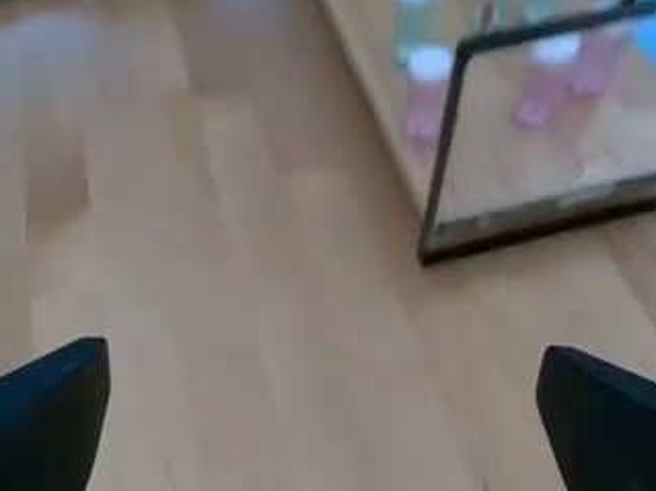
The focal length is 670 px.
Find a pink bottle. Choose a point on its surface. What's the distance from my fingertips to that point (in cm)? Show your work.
Where the fingertips would meet: pixel (326, 375), depth ≈ 11.0 cm
Pink bottle: pixel (430, 58), depth ≈ 39.8 cm
Forward = object depth - fingertip depth = 39.8 - 11.0 = 28.8 cm
Right of the fingertips ≈ 8.9 cm
Down from the fingertips ≈ -14.0 cm
Straight-line distance = sqrt(forward^2 + right^2 + down^2) = sqrt(28.8^2 + 8.9^2 + (-14.0)^2) = 33.2 cm
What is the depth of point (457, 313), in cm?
41.9
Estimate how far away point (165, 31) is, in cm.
60.0
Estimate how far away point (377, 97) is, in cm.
46.9
